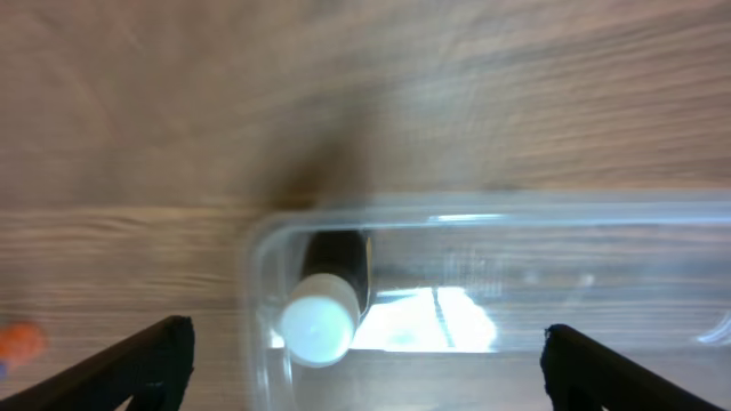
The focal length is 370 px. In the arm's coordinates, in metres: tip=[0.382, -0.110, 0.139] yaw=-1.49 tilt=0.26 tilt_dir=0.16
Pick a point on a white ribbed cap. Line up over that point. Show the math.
White ribbed cap: at (318, 323)
Where the gripper would land: (370, 212)
Error right in the image ≈ -0.017 m
Error up in the image ≈ -0.017 m
Image right, in the arm's axes = (cos(yaw), sin(yaw)) = (cos(-1.49), sin(-1.49)) = (0.081, -0.997)
Image up, in the arm's axes = (-sin(yaw), cos(yaw)) = (0.997, 0.081)
Move = error right × image right + error up × image up = -0.017 × (0.081, -0.997) + (-0.017) × (0.997, 0.081) = (-0.018, 0.016) m
Target = tip + move = (0.382, -0.110) + (-0.018, 0.016) = (0.364, -0.094) m
Length of the move = √((-0.018)² + 0.016²) = 0.024 m
Lined up before moving (within 0.02 m)? 0.024 ≥ 0.02, so no
